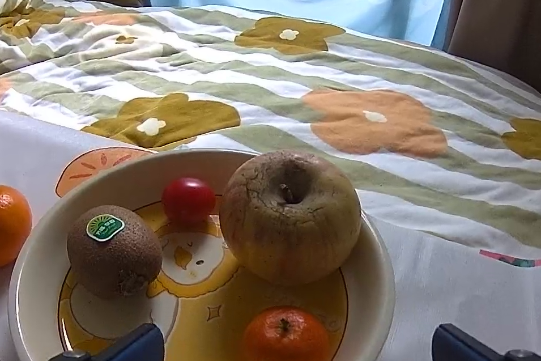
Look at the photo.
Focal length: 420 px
| the brown apple at pixel x=290, y=213 real width | 7.0 cm. |
| distance from the bowl at pixel x=203, y=300 to the kiwi at pixel x=118, y=264 | 5.1 cm. |
